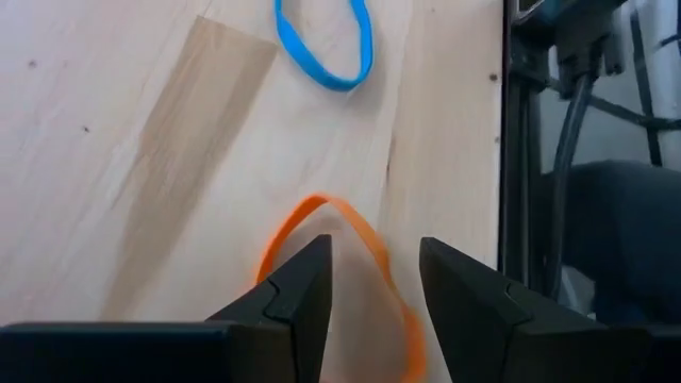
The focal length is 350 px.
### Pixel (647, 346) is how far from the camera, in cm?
About 3.5 cm.

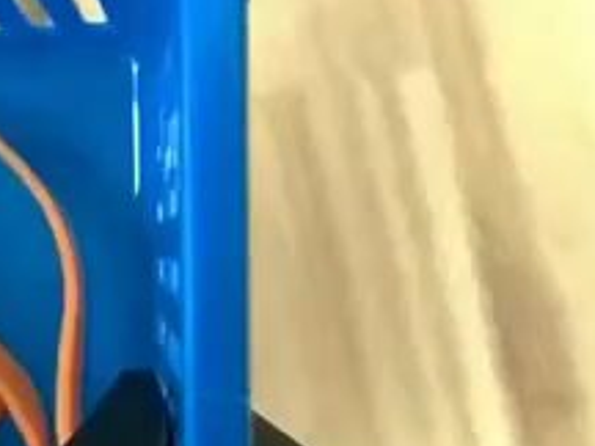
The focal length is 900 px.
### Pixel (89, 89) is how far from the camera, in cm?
About 17.5 cm.

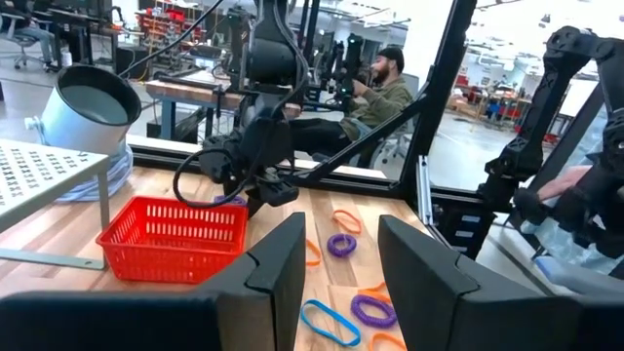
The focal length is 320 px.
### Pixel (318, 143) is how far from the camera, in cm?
About 174.7 cm.

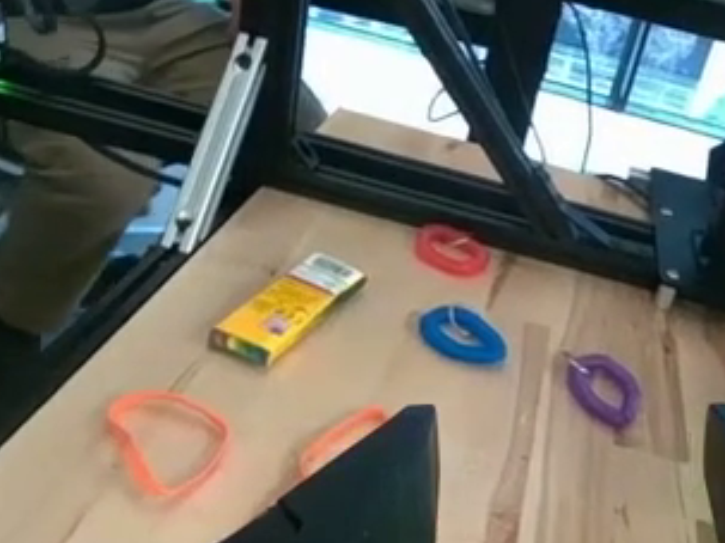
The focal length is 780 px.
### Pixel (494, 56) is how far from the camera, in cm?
About 102.5 cm.

